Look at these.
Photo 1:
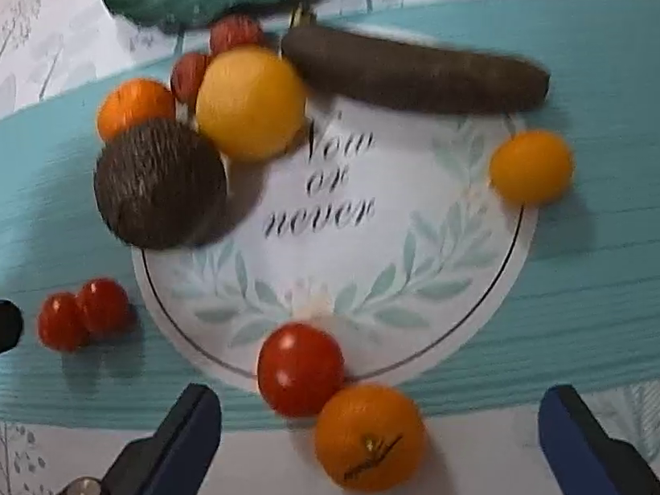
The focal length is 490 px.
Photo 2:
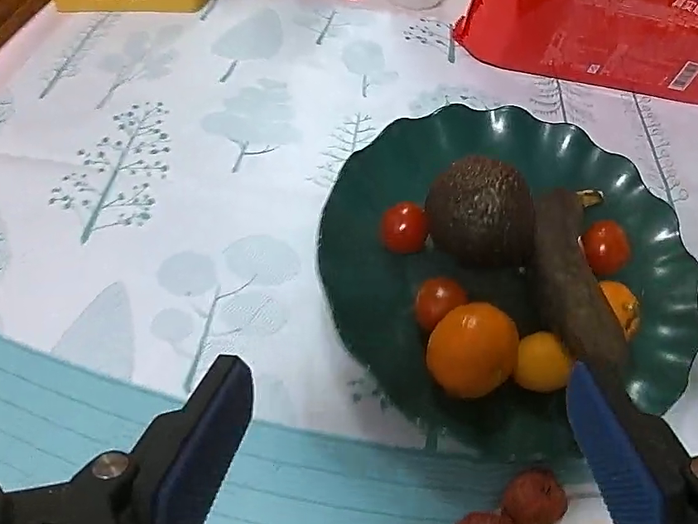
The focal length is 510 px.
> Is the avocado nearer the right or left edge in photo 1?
left
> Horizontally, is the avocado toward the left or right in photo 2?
right
